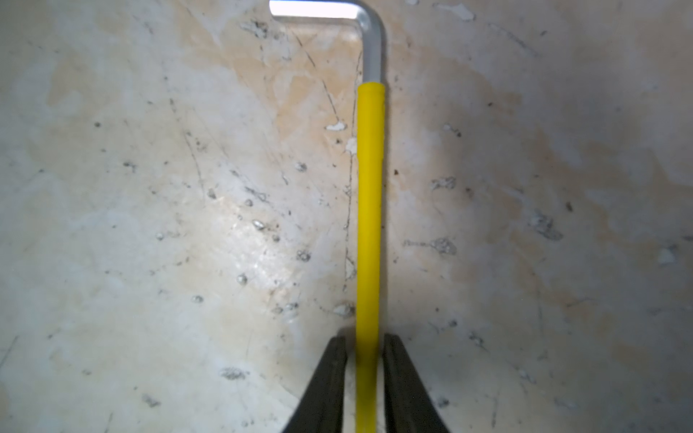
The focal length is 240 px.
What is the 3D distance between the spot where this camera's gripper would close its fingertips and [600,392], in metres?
0.10

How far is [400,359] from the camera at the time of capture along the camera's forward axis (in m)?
0.08

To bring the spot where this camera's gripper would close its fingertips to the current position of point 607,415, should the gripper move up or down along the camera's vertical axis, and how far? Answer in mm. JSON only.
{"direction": "down", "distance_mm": 26}

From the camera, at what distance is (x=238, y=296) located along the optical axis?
8.6cm

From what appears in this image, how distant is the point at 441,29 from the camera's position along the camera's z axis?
7.9 cm

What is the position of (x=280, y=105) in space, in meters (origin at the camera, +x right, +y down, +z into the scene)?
(-0.024, -0.033, 0.081)

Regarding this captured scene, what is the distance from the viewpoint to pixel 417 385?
69 mm

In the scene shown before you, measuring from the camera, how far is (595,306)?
92 mm

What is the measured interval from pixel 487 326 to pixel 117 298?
0.13 meters

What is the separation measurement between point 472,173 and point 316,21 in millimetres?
71

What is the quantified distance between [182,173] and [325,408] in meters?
0.08

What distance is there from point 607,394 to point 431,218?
0.10m

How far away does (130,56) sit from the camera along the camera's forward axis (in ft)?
0.25

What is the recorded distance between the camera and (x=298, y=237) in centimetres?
8.4

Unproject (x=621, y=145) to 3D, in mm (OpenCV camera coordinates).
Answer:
(96, -22, 86)

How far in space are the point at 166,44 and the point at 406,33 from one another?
0.08 meters

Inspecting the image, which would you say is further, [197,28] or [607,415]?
[607,415]

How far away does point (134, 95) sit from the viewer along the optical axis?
0.08 meters

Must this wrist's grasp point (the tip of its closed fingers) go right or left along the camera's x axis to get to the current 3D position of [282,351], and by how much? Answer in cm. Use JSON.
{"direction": "left", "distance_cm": 2.6}

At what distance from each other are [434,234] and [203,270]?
0.08 metres

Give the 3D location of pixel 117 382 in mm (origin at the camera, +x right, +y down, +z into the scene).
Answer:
(-85, 57, 88)

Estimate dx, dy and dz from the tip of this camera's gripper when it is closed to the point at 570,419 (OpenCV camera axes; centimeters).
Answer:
(8.7, 2.7, 0.2)

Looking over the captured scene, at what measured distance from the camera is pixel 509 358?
9.2 centimetres
